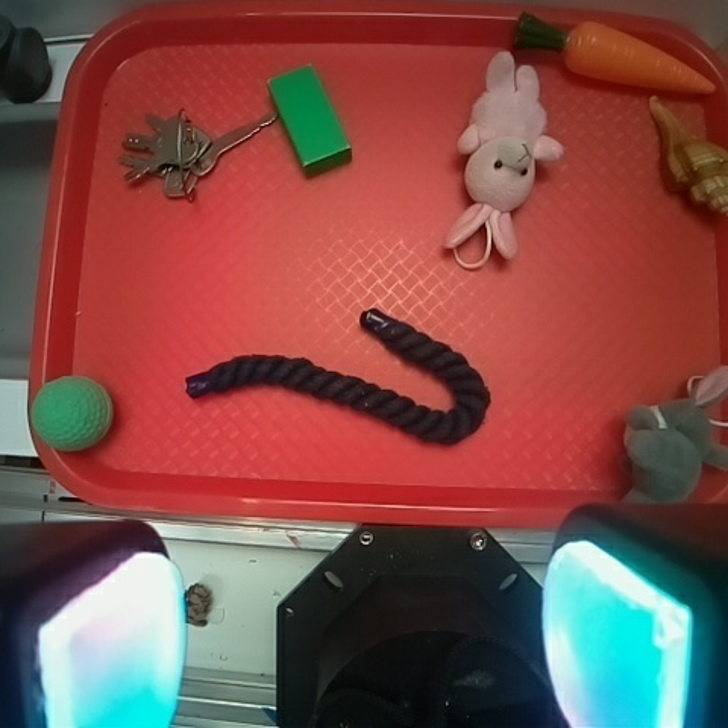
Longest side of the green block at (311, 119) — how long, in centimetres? The estimate for the length of the green block at (311, 119) is 6.3 cm.
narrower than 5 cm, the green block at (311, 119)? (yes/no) yes
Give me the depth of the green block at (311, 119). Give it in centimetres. Relative to the camera, the green block at (311, 119) sits at a depth of 28.3 cm.
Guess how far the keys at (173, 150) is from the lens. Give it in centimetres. The keys at (173, 150) appears at a camera distance of 29.4 cm.
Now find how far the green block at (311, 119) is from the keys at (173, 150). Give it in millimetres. The segment joining the keys at (173, 150) and the green block at (311, 119) has a length of 85 mm.
